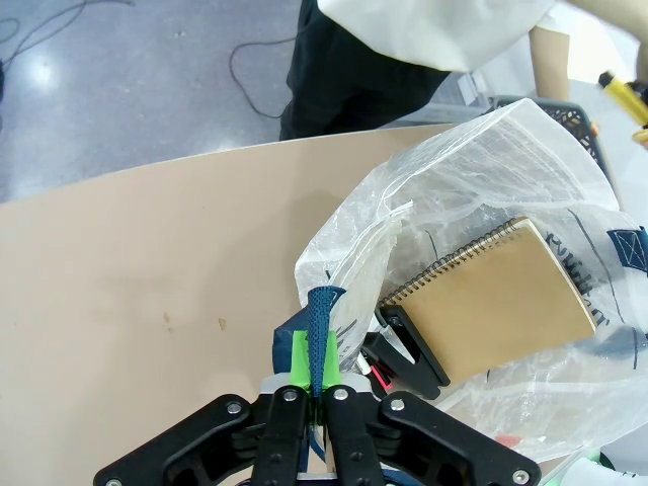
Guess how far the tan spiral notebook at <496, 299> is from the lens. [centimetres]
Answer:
29.1 centimetres
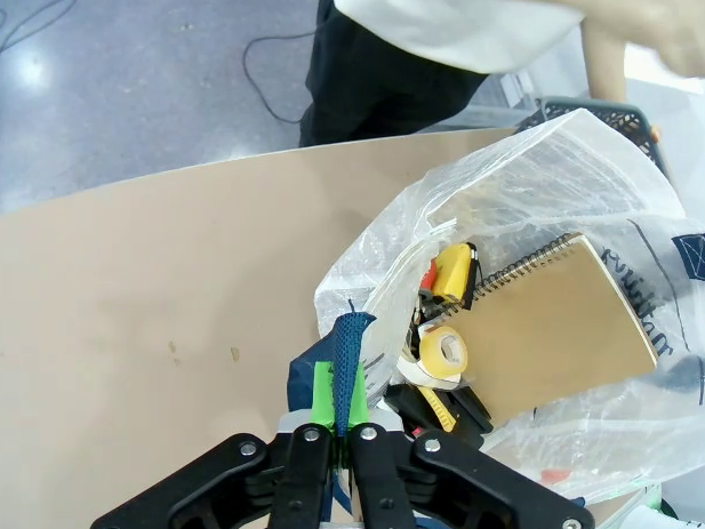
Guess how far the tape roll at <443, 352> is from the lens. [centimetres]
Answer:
36.5 centimetres
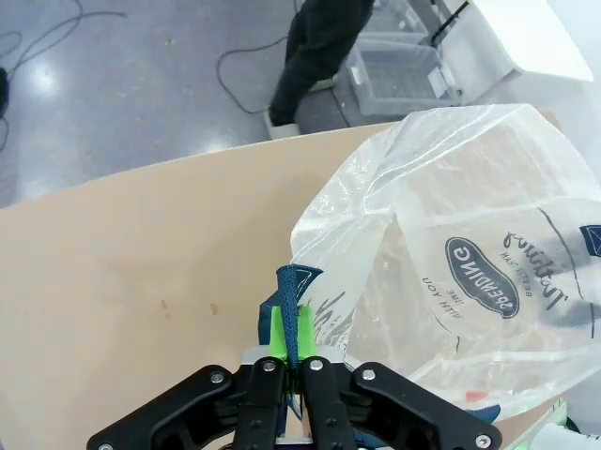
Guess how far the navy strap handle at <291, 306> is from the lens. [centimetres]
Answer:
12.7 centimetres
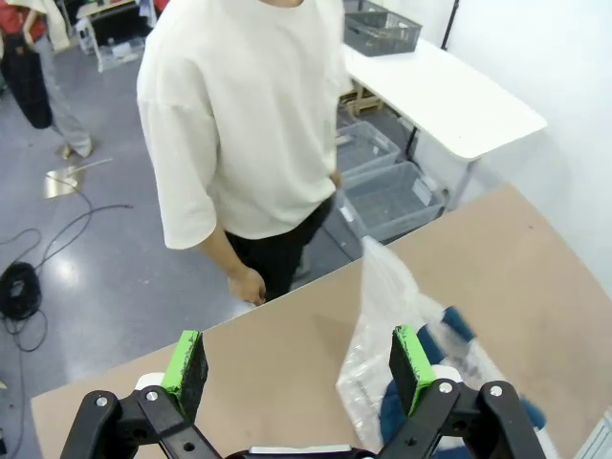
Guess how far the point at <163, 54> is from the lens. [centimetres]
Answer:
40.6 centimetres
